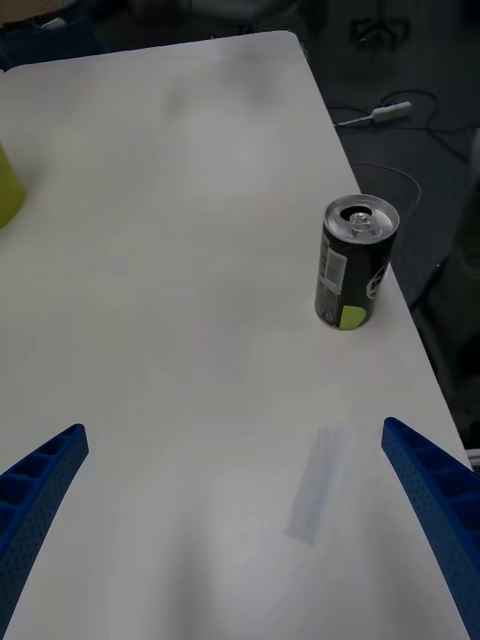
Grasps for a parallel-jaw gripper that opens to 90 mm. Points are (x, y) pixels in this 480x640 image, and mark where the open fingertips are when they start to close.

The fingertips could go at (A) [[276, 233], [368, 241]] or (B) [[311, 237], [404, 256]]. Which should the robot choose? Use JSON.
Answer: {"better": "B", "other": "finger_hits_object"}

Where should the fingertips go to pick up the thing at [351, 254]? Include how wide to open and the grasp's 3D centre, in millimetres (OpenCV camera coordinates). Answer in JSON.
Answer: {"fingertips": [[308, 242], [405, 255]], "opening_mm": 73, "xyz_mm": [90, -56, 301]}

